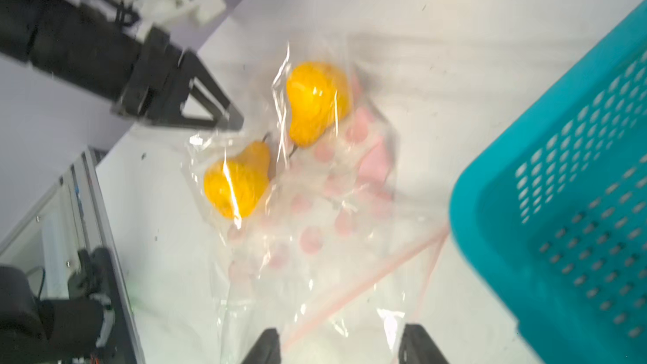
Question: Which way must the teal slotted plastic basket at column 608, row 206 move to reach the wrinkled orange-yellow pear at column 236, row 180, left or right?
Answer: left

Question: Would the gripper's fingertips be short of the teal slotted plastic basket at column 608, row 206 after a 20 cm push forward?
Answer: no

